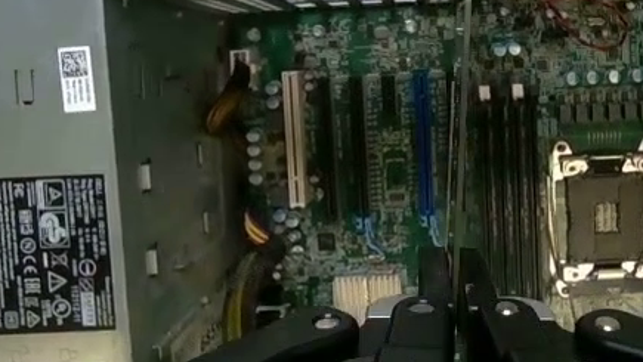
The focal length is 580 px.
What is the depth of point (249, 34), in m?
0.372
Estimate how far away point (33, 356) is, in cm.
23.3
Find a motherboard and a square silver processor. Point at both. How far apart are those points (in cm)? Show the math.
Motherboard: at (543, 123), depth ≈ 37.4 cm
Square silver processor: at (602, 192), depth ≈ 37.4 cm
Offset in the image plane ≈ 5.9 cm
Depth offset = 37.4 − 37.4 = 0.0 cm
Straight-line distance = √(offset in the image plane² + depth offset²) = √(5.9² + 0.0²) = 5.9 cm
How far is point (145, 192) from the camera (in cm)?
25.5
